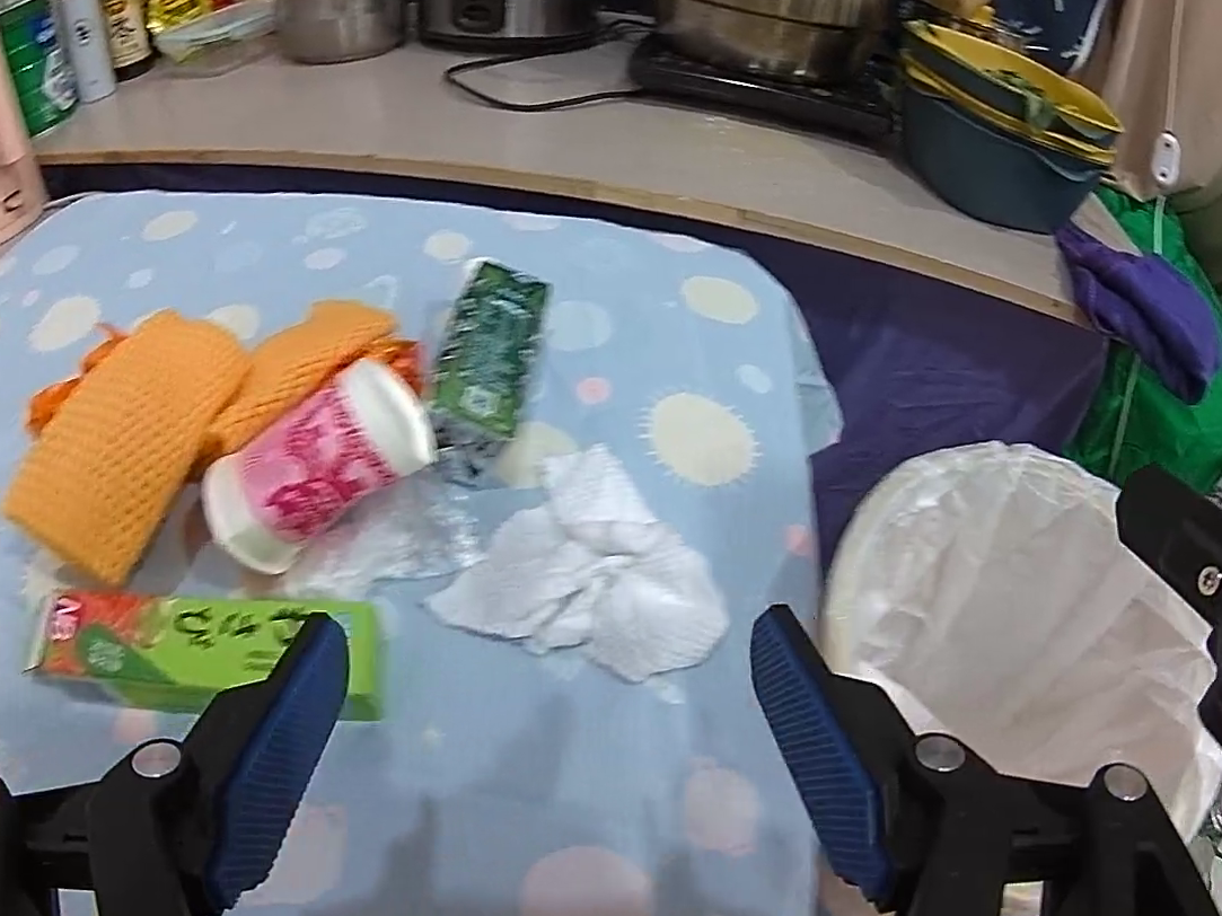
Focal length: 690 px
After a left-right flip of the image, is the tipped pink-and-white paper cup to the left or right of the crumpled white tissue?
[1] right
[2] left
1
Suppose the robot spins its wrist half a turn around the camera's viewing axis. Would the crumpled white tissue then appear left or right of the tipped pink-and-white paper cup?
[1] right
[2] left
2
